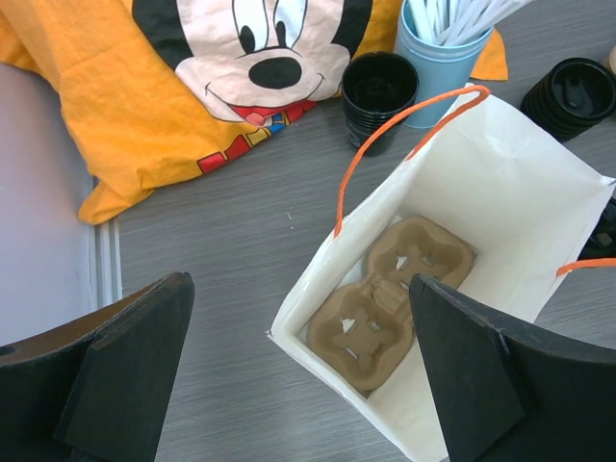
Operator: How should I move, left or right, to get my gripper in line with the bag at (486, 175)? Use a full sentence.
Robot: Aligning the TCP with the bag at (486, 175) requires a shift to the right.
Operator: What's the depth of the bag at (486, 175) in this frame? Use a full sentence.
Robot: The z-distance from the camera to the bag at (486, 175) is 30.7 cm.
